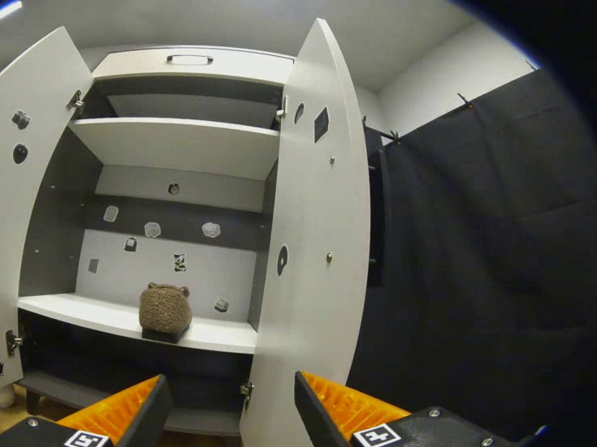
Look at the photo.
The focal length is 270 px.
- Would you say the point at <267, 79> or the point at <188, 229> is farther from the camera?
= point at <188, 229>
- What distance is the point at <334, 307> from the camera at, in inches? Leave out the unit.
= 7.4
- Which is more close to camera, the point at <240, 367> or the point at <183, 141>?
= point at <183, 141>
